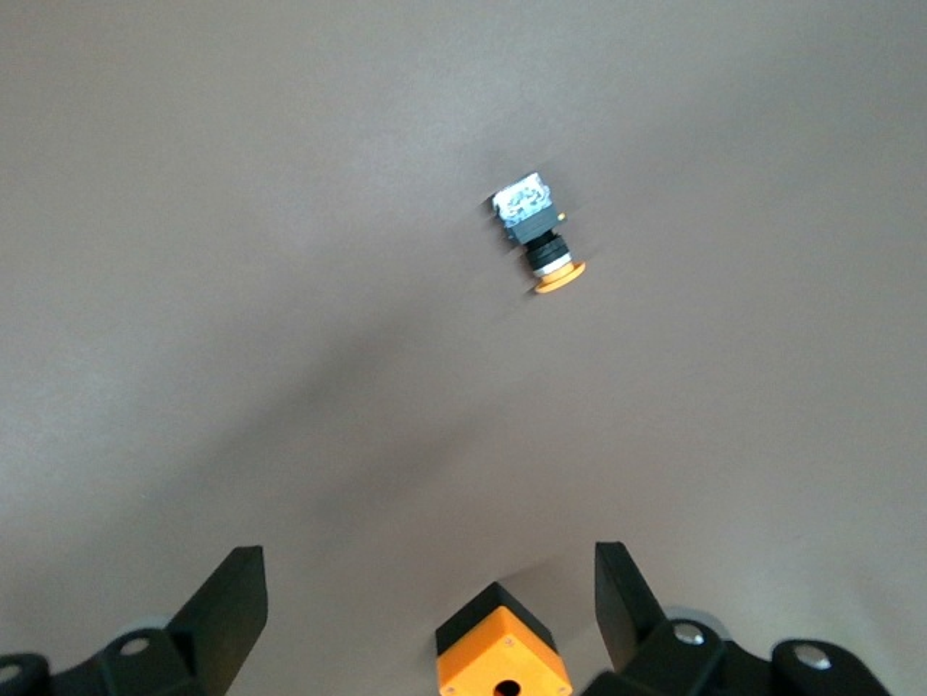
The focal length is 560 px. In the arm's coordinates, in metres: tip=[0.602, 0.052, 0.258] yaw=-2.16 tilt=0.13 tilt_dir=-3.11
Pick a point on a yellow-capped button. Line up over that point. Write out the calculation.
Yellow-capped button: at (540, 245)
Where the gripper would land: (421, 354)
Error right in the picture ≈ 0.083 m
Error up in the picture ≈ 0.079 m
Picture right, in the arm's axes = (cos(yaw), sin(yaw)) = (cos(-2.16), sin(-2.16)) = (-0.556, -0.831)
Picture up, in the arm's axes = (-sin(yaw), cos(yaw)) = (0.831, -0.556)
Move = error right * picture right + error up * picture up = 0.083 * (-0.556, -0.831) + 0.079 * (0.831, -0.556) = (0.020, -0.113) m
Target = tip + move = (0.602, 0.052) + (0.020, -0.113) = (0.622, -0.061) m
Length of the move = sqrt(0.020^2 + (-0.113)^2) = 0.115 m
Lined up already (within 0.02 m)? 0.115 >= 0.02, so no
